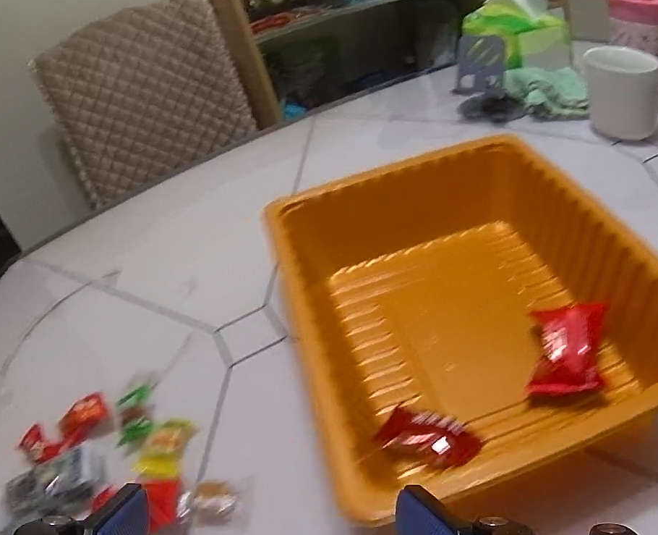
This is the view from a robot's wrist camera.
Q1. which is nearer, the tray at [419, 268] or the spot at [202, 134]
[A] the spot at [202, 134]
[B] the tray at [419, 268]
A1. [B] the tray at [419, 268]

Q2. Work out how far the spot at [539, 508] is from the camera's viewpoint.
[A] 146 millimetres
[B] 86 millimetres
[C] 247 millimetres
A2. [C] 247 millimetres

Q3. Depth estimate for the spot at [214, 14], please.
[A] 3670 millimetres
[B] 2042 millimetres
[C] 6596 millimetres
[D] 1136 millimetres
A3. [D] 1136 millimetres

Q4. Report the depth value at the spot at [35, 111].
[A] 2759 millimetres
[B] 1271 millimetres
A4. [B] 1271 millimetres

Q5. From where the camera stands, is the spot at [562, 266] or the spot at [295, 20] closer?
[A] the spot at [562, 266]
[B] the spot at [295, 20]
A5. [A] the spot at [562, 266]

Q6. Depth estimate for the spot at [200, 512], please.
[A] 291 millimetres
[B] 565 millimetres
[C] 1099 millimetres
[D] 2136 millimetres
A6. [A] 291 millimetres

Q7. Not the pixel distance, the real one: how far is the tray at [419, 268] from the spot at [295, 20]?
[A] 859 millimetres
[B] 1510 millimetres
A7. [A] 859 millimetres

